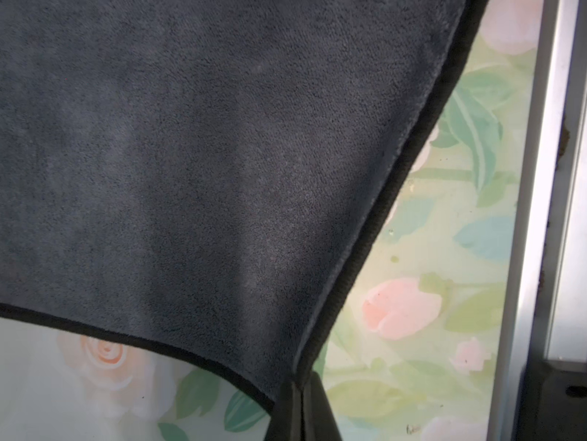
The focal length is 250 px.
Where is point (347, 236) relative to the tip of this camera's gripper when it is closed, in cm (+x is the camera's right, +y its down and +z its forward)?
(2.6, -4.5, 4.1)

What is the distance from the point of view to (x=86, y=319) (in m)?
0.162

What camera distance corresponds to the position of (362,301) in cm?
13.8

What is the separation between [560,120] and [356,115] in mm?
99

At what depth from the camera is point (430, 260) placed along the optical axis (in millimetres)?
131

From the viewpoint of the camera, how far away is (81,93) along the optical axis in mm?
149

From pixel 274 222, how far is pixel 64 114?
0.136m

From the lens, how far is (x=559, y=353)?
0.126 metres

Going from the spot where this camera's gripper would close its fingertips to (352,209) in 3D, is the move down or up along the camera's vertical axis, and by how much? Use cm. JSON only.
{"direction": "up", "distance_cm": 5.9}

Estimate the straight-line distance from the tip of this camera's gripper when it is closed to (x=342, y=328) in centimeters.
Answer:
5.4

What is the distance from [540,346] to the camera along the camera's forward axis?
0.418 ft

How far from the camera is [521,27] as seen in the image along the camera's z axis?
0.383 feet

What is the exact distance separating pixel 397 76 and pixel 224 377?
0.610ft

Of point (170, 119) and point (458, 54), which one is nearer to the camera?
point (458, 54)

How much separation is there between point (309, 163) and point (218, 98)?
60 mm

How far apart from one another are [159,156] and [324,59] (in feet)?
0.340

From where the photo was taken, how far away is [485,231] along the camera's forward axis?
12.6 cm

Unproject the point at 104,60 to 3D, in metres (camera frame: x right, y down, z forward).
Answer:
(-0.105, -0.084, 0.146)

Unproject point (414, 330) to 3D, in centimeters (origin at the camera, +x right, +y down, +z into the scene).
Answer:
(7.0, 5.9, 13.6)

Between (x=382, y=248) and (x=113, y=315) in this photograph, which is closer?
(x=382, y=248)

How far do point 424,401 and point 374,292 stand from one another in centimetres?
6.9

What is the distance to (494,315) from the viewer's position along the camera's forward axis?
0.129 m

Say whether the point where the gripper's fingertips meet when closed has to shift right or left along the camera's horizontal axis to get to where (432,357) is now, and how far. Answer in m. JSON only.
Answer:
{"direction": "right", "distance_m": 0.076}

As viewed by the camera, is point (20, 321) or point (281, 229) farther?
point (20, 321)

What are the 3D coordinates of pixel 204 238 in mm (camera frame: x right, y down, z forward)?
(-51, 10, 145)
